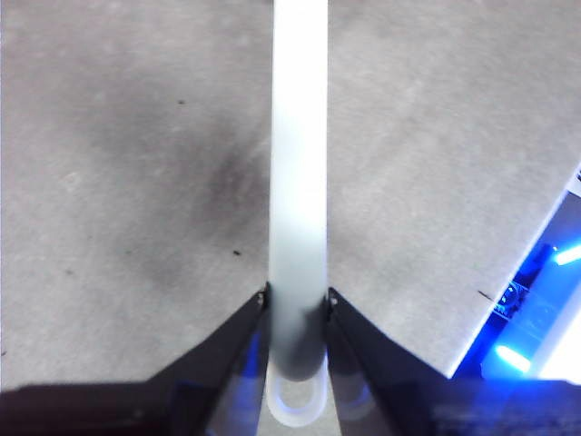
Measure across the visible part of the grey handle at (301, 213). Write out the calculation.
Real size: about 1.6 cm
Opposite edges: (269, 213), (326, 214)
Size in the image = sqrt((326 - 269)^2 + (214 - 213)^2) = 57 px
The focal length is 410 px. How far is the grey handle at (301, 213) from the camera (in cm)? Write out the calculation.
Depth = focal length * real size / size in the image = 410 * 1.6 / 57 = 11.5 cm
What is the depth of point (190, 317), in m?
0.275
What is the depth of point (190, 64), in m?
0.306
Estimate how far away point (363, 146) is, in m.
0.275
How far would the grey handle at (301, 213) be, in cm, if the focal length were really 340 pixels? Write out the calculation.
Depth = focal length * real size / size in the image = 340 * 1.6 / 57 = 9.5 cm
